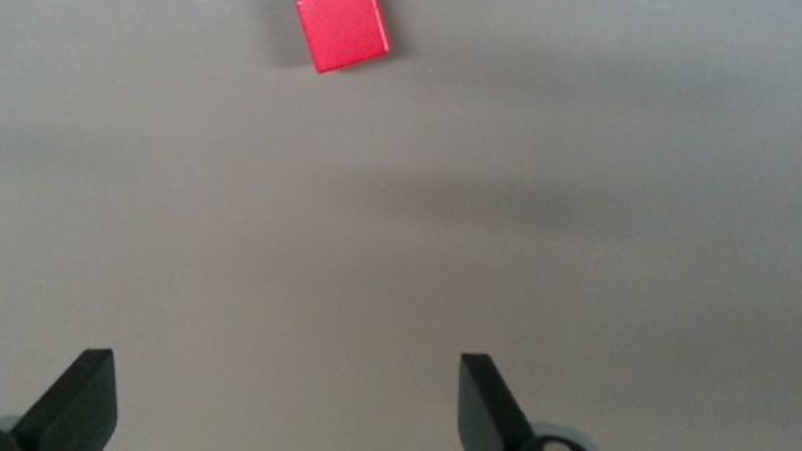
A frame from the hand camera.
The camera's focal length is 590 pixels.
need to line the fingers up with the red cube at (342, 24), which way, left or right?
right
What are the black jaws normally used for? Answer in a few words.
Gripping and picking up objects
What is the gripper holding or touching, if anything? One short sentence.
The gripper isn't holding anything.
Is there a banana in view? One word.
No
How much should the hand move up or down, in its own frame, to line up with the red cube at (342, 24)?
up: 0.134 meters
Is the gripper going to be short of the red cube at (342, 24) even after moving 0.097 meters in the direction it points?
yes
